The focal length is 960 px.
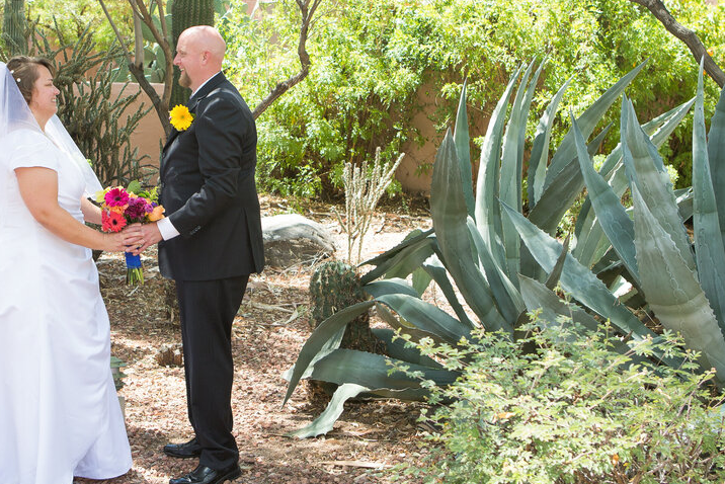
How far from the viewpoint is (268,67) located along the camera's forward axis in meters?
11.4

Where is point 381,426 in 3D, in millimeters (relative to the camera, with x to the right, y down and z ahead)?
(87, 888, 4698)

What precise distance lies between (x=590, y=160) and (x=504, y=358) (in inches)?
41.7

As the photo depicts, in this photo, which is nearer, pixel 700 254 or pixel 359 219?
pixel 700 254

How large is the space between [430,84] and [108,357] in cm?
830

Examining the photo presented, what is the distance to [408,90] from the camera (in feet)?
37.5

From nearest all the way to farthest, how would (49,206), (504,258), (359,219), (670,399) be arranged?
(670,399), (49,206), (504,258), (359,219)

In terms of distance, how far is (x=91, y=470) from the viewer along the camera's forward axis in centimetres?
401

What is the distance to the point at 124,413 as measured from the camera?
4.72m

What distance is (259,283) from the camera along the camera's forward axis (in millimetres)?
8084

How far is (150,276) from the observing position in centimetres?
766

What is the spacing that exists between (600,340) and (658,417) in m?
0.68

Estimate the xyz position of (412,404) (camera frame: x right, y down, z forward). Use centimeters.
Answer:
(25, 83, 498)

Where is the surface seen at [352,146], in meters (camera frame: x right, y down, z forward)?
(-0.12, -1.17, 11.77)

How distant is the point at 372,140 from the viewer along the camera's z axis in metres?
11.8

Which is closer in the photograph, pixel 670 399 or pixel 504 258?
pixel 670 399

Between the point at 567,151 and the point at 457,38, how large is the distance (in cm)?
631

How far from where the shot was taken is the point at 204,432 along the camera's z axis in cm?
406

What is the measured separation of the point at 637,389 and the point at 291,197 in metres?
9.01

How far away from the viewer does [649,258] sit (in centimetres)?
340

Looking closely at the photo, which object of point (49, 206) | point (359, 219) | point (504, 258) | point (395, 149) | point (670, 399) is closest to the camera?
point (670, 399)

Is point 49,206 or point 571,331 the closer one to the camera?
point 571,331

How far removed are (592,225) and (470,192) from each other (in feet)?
2.19
